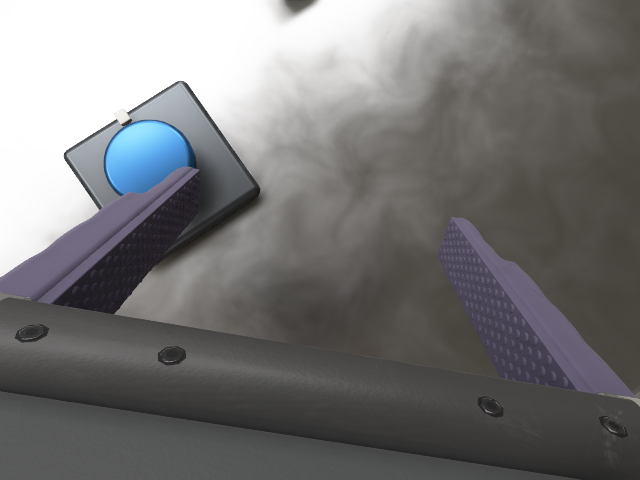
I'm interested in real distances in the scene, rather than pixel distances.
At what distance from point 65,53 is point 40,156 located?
0.253 feet

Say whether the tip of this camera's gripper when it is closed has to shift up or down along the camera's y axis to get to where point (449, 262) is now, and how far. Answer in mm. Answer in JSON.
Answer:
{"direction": "down", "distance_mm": 24}

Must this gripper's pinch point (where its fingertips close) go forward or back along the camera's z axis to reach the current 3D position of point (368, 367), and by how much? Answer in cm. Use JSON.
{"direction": "back", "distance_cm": 13.1}

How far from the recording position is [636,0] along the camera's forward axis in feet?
1.059

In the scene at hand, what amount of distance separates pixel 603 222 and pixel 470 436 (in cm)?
31.2

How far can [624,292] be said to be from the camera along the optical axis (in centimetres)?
30.4

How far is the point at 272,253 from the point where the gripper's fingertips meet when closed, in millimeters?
90

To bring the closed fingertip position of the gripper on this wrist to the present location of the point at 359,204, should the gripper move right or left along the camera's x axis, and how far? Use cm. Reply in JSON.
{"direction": "right", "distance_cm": 2.7}

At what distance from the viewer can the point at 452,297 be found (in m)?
0.294

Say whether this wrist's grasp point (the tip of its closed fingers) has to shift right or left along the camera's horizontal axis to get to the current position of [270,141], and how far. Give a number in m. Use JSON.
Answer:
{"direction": "left", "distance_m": 0.038}

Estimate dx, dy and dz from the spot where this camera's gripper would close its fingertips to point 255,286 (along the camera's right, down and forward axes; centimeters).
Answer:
(-4.8, 4.6, 7.7)

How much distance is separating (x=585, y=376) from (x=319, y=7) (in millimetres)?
299

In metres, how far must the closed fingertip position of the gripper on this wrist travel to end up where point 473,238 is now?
0.074

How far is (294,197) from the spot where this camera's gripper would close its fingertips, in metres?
0.088

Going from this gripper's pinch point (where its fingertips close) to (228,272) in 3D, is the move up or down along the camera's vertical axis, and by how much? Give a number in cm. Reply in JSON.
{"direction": "down", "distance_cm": 3.6}

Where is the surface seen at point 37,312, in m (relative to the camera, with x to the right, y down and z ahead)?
(-0.052, 0.013, 0.074)

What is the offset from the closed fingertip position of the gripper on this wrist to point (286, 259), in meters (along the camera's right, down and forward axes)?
(-0.026, 0.027, 0.080)

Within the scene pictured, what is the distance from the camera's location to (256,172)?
0.291 m

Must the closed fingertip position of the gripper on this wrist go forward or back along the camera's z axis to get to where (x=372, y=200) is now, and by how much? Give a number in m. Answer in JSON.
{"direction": "forward", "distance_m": 0.087}

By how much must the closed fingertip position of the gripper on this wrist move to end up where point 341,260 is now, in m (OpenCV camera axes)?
(0.014, 0.028, 0.082)
